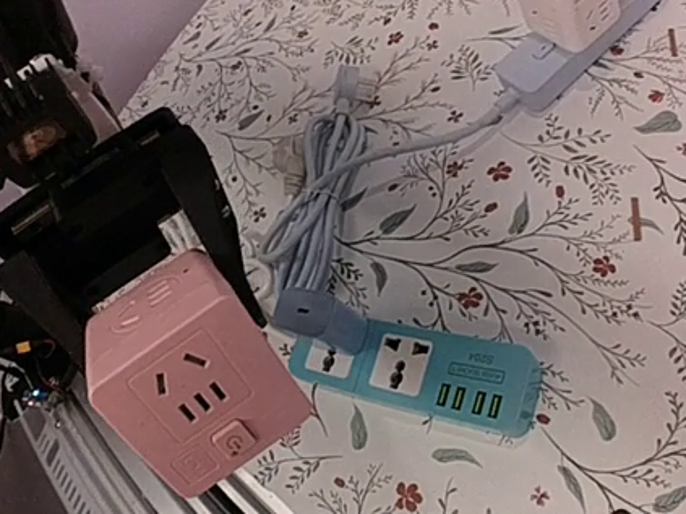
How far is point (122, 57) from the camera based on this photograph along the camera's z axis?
0.735 metres

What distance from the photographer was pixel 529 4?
34.7cm

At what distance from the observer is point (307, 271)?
39.5 centimetres

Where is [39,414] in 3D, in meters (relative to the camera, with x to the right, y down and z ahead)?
(-0.337, 0.172, 0.534)

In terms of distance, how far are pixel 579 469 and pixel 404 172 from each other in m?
0.251

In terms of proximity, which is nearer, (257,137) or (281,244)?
(281,244)

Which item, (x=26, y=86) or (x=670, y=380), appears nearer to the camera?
(x=26, y=86)

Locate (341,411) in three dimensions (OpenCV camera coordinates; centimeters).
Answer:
(-0.1, 10.3, 36.3)

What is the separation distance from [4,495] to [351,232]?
1.654 feet

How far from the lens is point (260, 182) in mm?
500

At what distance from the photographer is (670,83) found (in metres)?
0.337

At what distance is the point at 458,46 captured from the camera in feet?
1.483

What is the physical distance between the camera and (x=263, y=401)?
18.3cm

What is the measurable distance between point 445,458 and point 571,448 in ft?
0.251

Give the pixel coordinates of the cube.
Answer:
[198,380]

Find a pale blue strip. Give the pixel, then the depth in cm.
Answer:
(537, 68), 36.7 cm

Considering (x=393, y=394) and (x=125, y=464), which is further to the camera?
(x=125, y=464)

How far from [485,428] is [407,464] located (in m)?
0.065

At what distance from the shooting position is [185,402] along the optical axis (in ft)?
0.561
